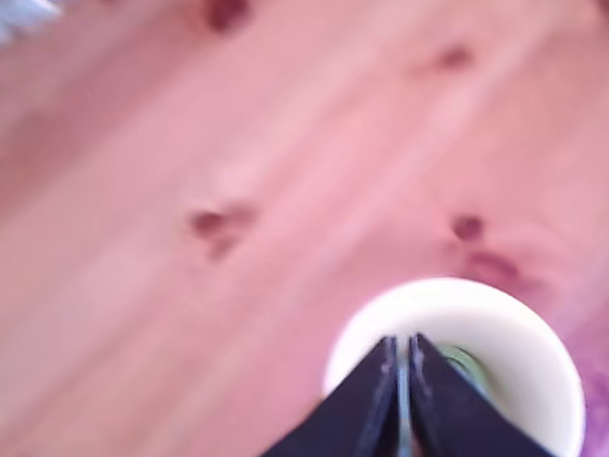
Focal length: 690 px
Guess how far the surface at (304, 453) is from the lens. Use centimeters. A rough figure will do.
around 9 centimeters
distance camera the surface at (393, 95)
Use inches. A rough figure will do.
around 14 inches
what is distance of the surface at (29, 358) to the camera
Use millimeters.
around 324 millimeters
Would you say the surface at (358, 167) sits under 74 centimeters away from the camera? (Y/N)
Y
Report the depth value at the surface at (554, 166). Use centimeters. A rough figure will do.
around 34 centimeters
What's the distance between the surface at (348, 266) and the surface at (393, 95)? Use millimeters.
around 101 millimeters
